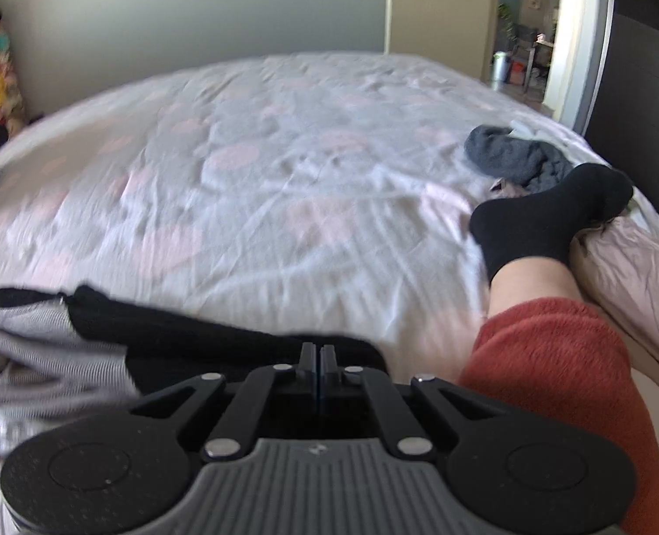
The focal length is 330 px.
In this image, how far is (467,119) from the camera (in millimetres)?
526

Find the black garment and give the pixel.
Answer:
(194, 330)

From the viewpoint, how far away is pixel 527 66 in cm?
275.5

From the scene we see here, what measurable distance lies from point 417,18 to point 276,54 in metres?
0.86

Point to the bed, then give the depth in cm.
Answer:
(282, 177), 36.2 cm

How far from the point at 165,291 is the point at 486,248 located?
275 millimetres

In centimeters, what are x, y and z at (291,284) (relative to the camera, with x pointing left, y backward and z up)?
(2.9, -25.2, -1.3)

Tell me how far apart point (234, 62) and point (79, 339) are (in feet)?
3.66

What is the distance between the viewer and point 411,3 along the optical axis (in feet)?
4.51

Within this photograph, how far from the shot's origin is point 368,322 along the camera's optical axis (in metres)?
0.23

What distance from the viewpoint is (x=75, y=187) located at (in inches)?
14.75

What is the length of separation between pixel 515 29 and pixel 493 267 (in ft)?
13.59

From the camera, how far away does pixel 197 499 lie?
39mm

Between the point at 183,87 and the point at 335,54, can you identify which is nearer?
the point at 183,87

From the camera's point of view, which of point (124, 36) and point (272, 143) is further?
point (124, 36)

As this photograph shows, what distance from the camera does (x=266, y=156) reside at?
0.40m

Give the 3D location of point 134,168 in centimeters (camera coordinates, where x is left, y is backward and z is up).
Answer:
(28.1, -39.8, 14.6)

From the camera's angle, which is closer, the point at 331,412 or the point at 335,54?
the point at 331,412

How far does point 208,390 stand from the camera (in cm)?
7.6
